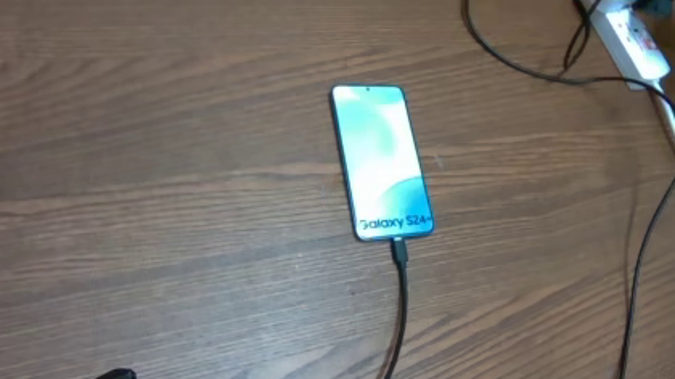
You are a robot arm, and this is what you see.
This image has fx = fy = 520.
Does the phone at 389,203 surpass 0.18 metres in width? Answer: Nope
